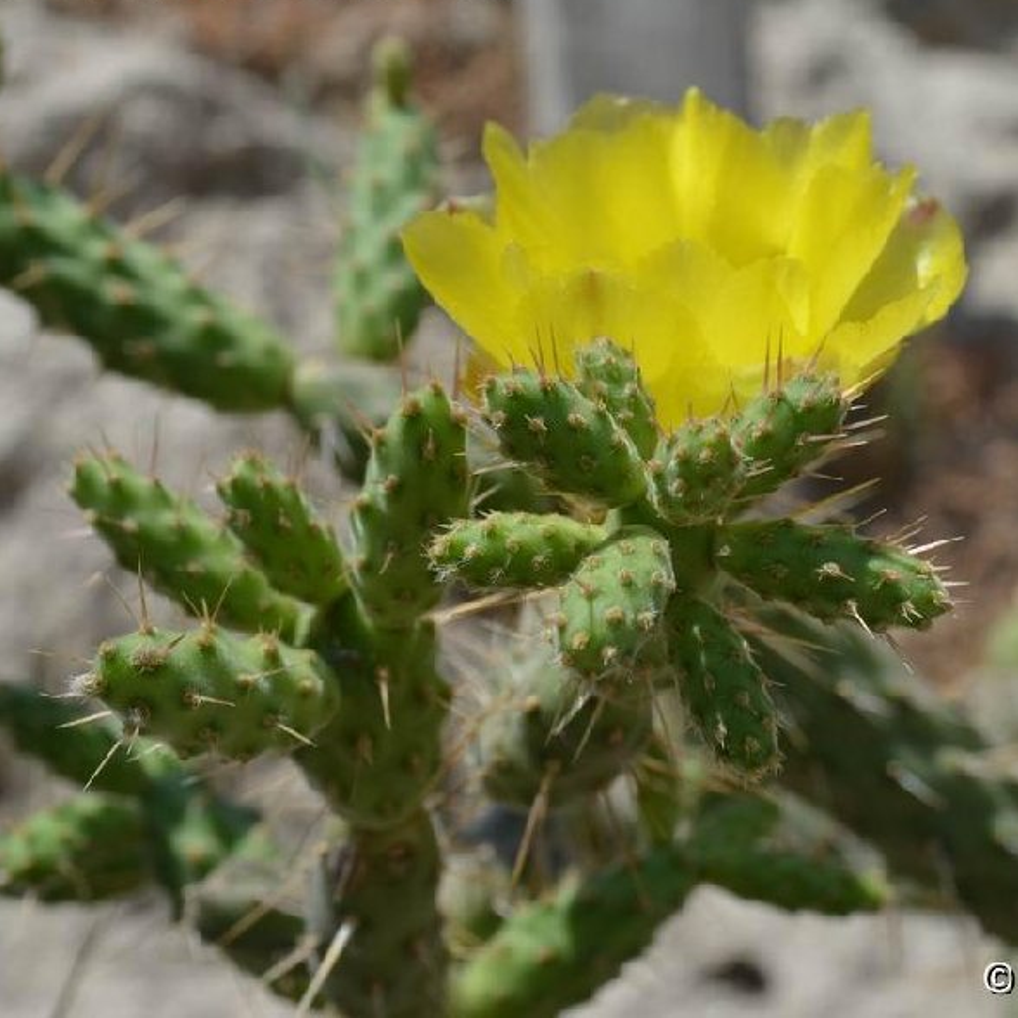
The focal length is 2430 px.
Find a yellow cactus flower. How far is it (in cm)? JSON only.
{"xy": [695, 251], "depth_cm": 18.7}
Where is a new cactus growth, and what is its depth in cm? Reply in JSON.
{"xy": [383, 213], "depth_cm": 26.5}
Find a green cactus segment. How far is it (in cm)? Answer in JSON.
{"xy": [937, 795], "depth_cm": 25.7}
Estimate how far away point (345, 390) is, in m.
0.255
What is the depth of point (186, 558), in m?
0.206
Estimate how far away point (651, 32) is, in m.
0.364
